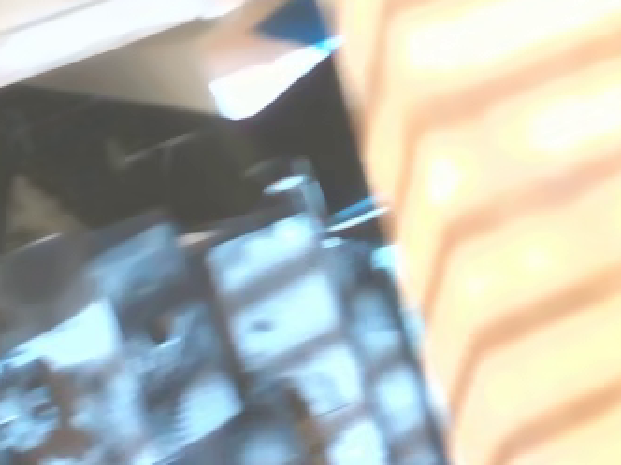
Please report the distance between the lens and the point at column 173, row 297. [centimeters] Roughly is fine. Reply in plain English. The point at column 173, row 297 lies at roughly 28 cm from the camera.
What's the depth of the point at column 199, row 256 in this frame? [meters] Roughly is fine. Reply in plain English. In camera coordinates, the point at column 199, row 256 has a depth of 0.28 m.
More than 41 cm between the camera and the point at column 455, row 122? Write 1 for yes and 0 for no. 0
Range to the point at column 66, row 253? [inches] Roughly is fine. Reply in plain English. The z-distance from the camera to the point at column 66, row 253 is 11 in.
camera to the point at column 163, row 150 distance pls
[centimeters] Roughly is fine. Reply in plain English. Relative to the camera, the point at column 163, row 150 sits at a depth of 26 cm.
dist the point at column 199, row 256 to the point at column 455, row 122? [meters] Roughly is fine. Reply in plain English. The vector from the point at column 199, row 256 to the point at column 455, row 122 has a length of 0.09 m.
